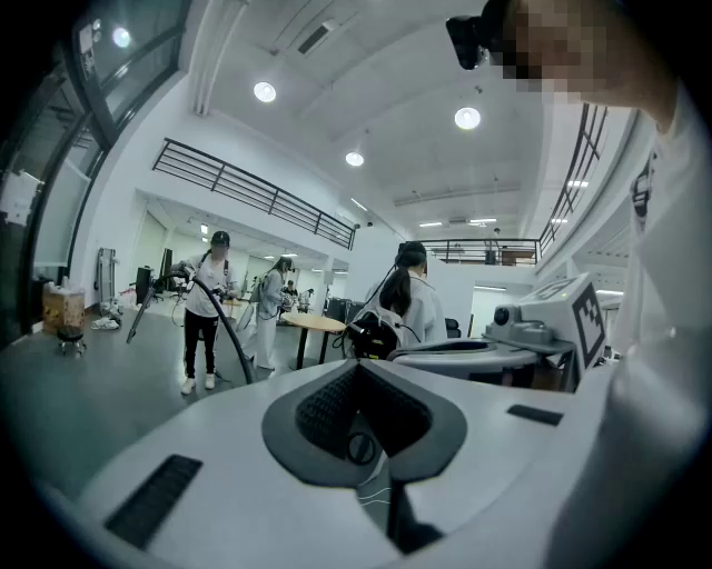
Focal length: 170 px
Please tell me whether the point at (350, 186) or the point at (319, 243) is farther from the camera.
A. the point at (350, 186)
B. the point at (319, 243)
A
Please tell me whether the point at (461, 282) or the point at (353, 307) is farther from the camera.
A. the point at (353, 307)
B. the point at (461, 282)
A
Please tell me whether the point at (451, 201) or the point at (235, 369) is farther from the camera.
A. the point at (451, 201)
B. the point at (235, 369)
A
Quick sanity check: the point at (495, 220) more than 50 ft out from the camera?
A. No
B. Yes
A
Please determine how far apart the point at (461, 282) and the point at (319, 243) are.
A. 14.0 ft
B. 5.0 ft
C. 8.4 ft
A
Between the point at (353, 307) and the point at (451, 201), what's the distance?
A. 100.8 ft
B. 219.7 ft
C. 21.2 ft
D. 46.3 ft
C
